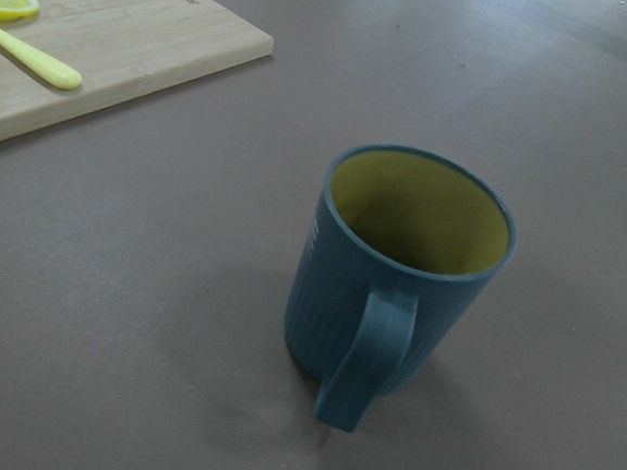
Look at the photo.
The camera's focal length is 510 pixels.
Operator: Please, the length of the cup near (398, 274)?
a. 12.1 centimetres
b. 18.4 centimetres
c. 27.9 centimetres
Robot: a
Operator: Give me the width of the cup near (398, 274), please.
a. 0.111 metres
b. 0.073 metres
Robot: b
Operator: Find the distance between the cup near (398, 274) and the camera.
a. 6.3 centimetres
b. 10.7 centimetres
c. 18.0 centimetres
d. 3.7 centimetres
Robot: c
